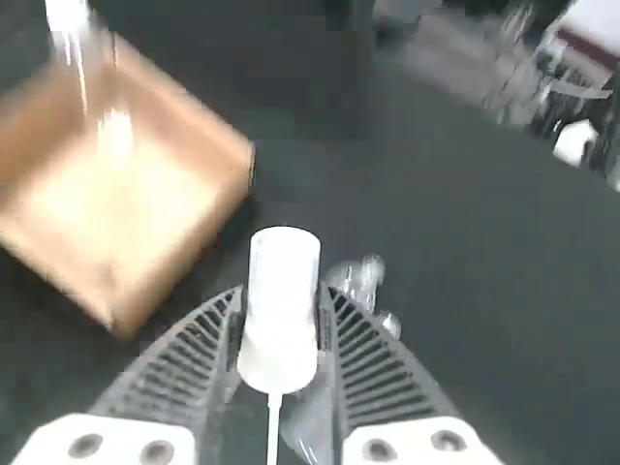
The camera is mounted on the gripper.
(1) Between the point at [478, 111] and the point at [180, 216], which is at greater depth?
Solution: The point at [478, 111]
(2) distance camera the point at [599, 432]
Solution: 0.332m
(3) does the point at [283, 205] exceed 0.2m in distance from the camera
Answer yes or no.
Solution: Yes
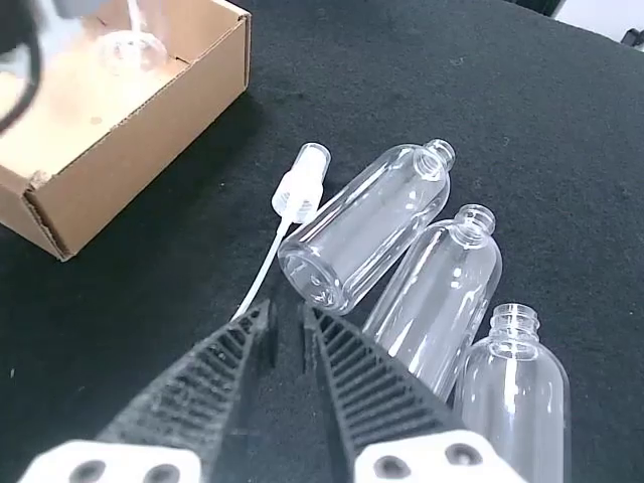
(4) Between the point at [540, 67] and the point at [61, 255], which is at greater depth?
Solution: The point at [540, 67]
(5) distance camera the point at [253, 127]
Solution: 0.247m
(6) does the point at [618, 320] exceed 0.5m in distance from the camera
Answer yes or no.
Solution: No
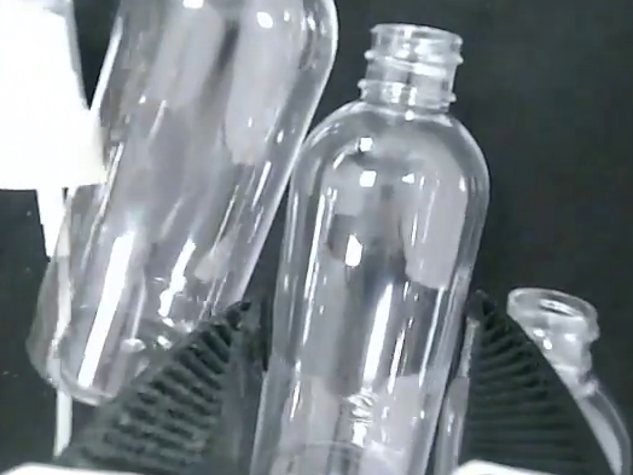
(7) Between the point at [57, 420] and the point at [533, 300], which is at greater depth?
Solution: The point at [57, 420]
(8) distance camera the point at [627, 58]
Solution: 0.117m
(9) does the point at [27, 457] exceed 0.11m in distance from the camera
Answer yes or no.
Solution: Yes
